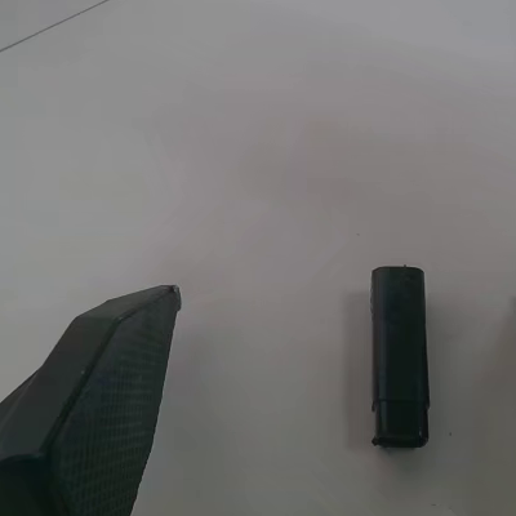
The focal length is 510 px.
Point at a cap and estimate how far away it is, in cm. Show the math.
Location: (399, 354)
Opposite edges: (398, 266), (401, 446)
Span in pixels = √((401 - 398)² + (446 - 266)²) = 180 px
Physical span ≈ 3.4 cm
Depth = focal length · physical span / span in pixels = 510 · 3.4 / 180 = 9.6 cm
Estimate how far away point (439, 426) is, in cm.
9.5
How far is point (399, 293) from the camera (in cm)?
9.8
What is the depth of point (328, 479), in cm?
9.1
